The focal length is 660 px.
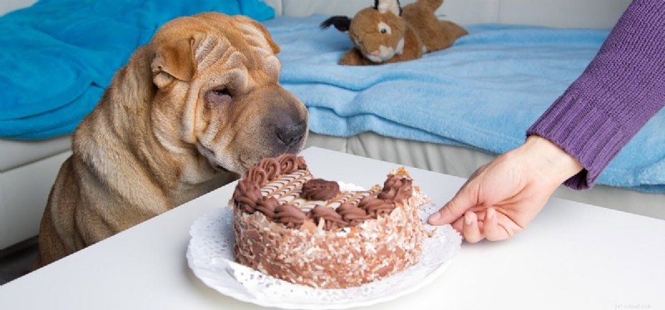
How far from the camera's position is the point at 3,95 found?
1.81 m

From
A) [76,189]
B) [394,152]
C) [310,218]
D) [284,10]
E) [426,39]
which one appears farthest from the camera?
[284,10]

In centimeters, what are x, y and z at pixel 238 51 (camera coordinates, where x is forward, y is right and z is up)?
(117, -17, 18)

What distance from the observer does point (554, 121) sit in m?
0.81

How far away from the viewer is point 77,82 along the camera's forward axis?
1951mm

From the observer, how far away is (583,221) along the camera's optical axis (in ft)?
2.88

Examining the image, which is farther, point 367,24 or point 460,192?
point 367,24

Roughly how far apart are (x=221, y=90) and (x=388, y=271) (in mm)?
584

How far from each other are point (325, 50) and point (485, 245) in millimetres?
1433

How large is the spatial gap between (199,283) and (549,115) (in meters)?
0.47

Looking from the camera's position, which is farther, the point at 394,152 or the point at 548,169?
the point at 394,152

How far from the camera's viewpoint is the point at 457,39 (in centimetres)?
226

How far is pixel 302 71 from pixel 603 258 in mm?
1195

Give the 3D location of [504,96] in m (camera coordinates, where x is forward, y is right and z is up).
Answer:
(1.56, 0.41, 0.14)

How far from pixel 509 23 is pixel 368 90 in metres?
1.03

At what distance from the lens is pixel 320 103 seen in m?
1.77

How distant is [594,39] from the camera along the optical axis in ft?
6.89

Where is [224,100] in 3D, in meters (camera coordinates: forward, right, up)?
(1.15, -0.19, 0.09)

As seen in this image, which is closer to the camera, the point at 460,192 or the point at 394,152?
the point at 460,192

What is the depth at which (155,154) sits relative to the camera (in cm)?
119

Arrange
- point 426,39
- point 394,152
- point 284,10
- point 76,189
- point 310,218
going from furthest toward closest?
point 284,10, point 426,39, point 394,152, point 76,189, point 310,218

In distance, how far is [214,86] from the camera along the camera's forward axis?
1134 mm

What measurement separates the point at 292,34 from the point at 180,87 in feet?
4.60
